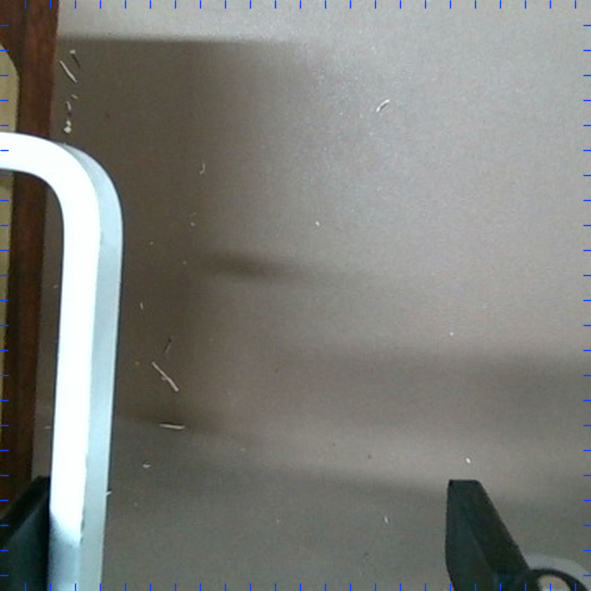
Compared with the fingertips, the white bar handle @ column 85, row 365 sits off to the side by 0.033 meters left.
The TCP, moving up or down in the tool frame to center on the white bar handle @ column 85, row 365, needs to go 0.044 meters up.
